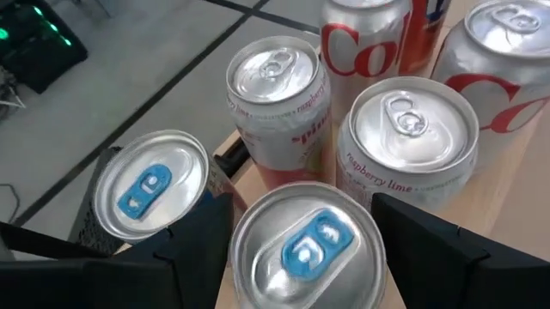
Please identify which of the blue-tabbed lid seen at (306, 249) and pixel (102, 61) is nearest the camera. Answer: The blue-tabbed lid seen at (306, 249)
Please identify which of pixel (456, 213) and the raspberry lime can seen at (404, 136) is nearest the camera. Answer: The raspberry lime can seen at (404, 136)
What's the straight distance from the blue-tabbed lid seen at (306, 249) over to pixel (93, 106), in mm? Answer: About 2147 mm
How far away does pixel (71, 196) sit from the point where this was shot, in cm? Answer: About 142 cm
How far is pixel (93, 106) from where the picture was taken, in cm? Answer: About 181 cm
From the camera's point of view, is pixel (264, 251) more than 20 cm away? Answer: No
